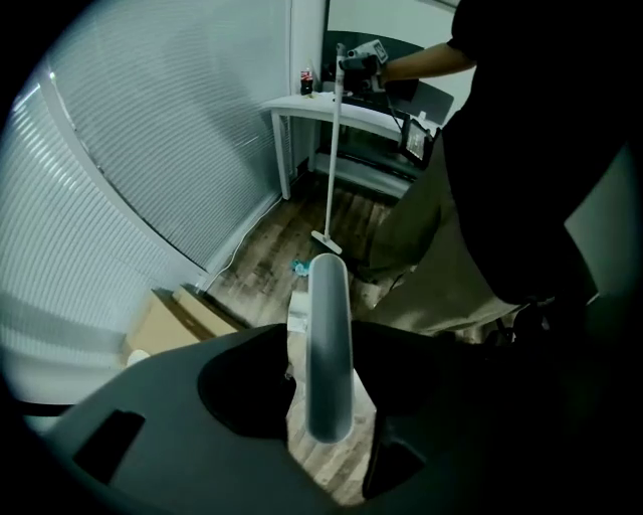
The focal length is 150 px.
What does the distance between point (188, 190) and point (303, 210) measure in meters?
0.816

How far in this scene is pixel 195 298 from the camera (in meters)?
0.575

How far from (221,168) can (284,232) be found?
0.579 m

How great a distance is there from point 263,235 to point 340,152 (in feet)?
4.668

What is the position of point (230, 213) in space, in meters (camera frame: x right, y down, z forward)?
(-0.563, -0.255, 0.850)

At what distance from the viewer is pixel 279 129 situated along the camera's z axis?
0.721 metres

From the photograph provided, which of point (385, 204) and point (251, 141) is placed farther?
point (385, 204)

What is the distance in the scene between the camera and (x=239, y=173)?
2.515 feet

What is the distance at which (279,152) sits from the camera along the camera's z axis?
861mm

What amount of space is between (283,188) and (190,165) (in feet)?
2.420

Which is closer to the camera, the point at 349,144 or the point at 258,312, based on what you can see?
the point at 258,312

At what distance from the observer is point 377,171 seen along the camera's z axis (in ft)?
4.975

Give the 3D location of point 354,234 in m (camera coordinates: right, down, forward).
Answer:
(0.255, -0.150, 1.133)

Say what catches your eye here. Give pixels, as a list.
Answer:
- grey handle (329, 353)

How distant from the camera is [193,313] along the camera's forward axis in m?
0.533

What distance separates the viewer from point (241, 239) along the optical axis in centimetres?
100.8

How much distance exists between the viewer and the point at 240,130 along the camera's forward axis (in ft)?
1.993

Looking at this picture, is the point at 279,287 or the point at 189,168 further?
the point at 279,287
